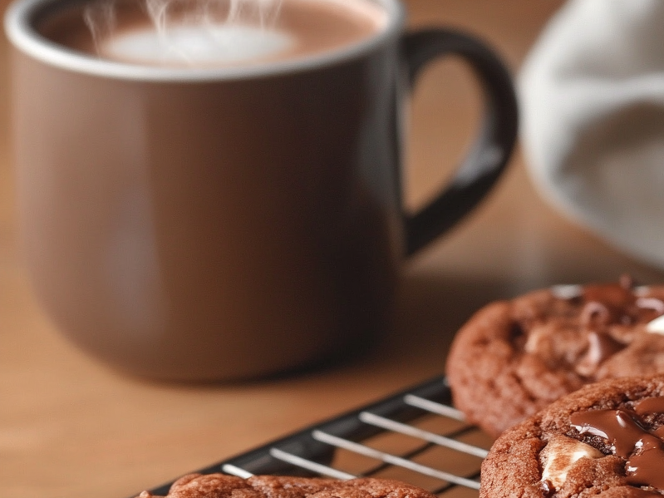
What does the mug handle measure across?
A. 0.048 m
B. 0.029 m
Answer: B
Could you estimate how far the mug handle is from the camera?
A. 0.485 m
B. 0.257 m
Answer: A
